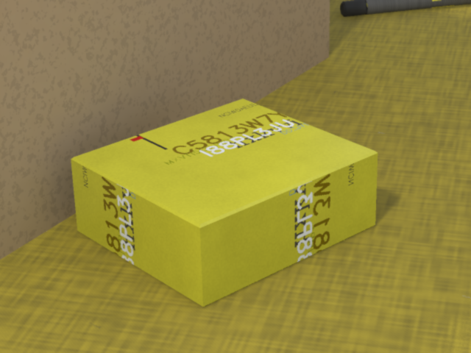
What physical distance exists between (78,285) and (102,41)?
0.10 metres

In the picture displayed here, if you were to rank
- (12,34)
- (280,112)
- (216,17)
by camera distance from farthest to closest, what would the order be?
(280,112) → (216,17) → (12,34)

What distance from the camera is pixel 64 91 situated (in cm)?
41.0

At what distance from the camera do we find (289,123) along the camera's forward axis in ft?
1.40

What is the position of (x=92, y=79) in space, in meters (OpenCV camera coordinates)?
(-0.053, -0.036, 0.422)

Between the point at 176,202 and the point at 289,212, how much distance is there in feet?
0.13

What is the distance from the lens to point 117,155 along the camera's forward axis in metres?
0.40

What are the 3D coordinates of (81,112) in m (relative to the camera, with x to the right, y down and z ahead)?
(-0.057, -0.023, 0.421)

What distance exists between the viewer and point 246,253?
37.3cm

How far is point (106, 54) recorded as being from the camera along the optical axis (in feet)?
1.40

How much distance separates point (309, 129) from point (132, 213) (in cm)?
7.9

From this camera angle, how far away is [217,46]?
0.49 m

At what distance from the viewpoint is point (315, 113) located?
515mm

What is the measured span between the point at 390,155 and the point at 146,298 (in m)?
0.14

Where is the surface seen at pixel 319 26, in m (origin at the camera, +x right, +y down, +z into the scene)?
(0.042, -0.075, 0.566)

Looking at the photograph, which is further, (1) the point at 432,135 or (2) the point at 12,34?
(1) the point at 432,135

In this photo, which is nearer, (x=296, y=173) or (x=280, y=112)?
(x=296, y=173)

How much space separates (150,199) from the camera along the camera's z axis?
0.37 metres

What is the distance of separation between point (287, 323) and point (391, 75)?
22.8cm

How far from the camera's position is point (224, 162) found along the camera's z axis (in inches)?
15.61

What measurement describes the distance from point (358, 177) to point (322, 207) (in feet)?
0.06

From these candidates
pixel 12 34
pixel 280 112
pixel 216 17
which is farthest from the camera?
pixel 280 112
